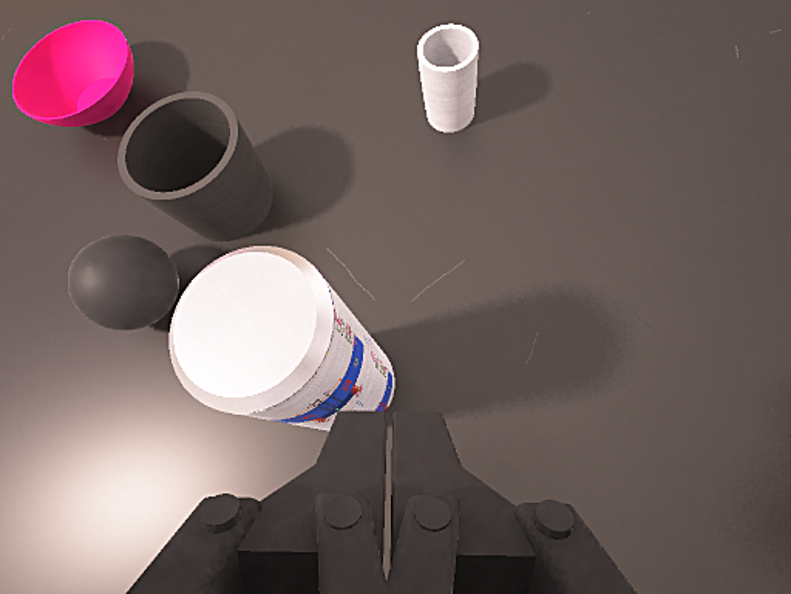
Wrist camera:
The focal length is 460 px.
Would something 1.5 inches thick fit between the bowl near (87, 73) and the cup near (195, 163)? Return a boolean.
true
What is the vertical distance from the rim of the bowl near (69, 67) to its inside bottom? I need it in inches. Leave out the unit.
1.2
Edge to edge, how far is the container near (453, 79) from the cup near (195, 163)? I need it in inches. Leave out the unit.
4.3
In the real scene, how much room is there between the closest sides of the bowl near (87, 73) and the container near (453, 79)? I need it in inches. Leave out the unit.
8.3
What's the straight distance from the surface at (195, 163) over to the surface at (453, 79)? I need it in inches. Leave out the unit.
7.0
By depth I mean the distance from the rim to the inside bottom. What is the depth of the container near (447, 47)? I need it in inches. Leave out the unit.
1.8
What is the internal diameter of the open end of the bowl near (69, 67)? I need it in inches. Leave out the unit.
3.4
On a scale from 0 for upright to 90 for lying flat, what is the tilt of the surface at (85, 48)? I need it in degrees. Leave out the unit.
37
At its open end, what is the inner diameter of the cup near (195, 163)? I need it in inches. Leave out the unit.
2.5
